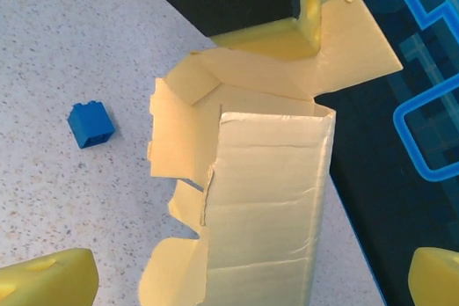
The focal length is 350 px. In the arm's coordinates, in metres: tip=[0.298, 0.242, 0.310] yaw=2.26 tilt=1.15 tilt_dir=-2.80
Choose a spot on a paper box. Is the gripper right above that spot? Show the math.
Paper box: pixel (268, 222)
Going straight down, the gripper lands at: (217, 275)
Error right in the image ≈ 0.011 m
Error up in the image ≈ 0.015 m
Image right, in the arm's axes = (cos(yaw), sin(yaw)) = (cos(2.26), sin(2.26)) = (-0.636, 0.772)
Image up, in the arm's axes = (-sin(yaw), cos(yaw)) = (-0.772, -0.636)
Move = error right · image right + error up · image up = 0.011 · (-0.636, 0.772) + 0.015 · (-0.772, -0.636) = (-0.019, -0.001) m
Goal = tip + move = (0.298, 0.242) + (-0.019, -0.001) = (0.279, 0.241) m
Length of the move = √((-0.019)² + (-0.001)²) = 0.019 m
Lined up (within 0.02 m)? 0.019 < 0.02, so yes
